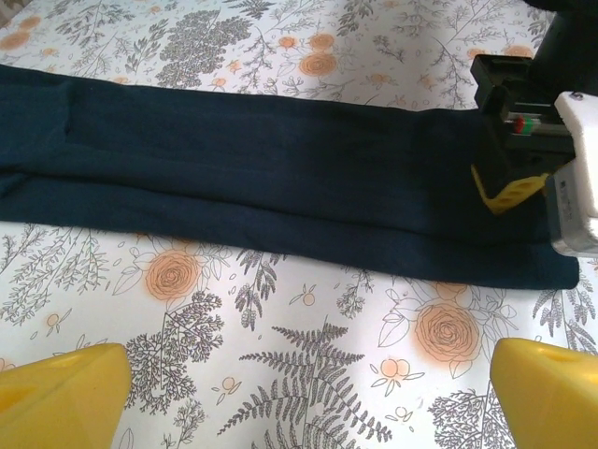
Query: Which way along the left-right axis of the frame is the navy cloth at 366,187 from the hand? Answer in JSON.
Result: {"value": "right"}
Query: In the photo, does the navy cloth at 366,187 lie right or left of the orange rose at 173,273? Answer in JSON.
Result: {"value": "right"}
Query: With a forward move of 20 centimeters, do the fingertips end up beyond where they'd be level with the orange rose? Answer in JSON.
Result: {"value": true}
